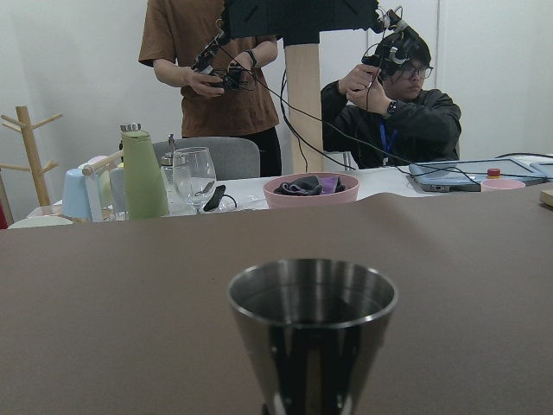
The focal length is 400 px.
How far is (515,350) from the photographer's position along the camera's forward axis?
0.948ft

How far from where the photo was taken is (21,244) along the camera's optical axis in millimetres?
574

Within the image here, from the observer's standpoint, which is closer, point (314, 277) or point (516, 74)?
point (314, 277)

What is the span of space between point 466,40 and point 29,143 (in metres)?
2.417

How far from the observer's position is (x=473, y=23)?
2387 millimetres

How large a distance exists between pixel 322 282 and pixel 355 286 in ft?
0.045

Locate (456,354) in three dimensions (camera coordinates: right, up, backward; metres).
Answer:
(0.130, -0.104, -0.290)

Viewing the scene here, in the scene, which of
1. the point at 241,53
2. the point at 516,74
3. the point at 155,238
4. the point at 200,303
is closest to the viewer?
the point at 200,303

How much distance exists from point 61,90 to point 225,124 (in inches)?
55.06

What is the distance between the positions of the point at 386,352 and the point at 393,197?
1.291 ft

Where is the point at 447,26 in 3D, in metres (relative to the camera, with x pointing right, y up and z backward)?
(1.013, 1.092, -2.386)

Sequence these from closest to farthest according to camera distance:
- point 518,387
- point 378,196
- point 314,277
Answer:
point 314,277
point 518,387
point 378,196

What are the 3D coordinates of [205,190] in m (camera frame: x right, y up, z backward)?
(-0.129, 0.034, -0.722)

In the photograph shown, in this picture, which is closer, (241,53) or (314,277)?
(314,277)

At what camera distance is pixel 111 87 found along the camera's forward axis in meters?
2.389

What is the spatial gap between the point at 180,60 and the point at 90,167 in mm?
925

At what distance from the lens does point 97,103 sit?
7.917 feet

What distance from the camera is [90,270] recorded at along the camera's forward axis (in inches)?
18.66

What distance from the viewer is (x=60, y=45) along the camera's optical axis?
2307 mm

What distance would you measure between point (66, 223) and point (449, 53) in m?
2.407

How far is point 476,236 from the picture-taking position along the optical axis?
488 millimetres

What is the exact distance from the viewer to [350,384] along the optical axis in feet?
0.493

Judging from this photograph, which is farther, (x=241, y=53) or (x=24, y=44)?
(x=24, y=44)
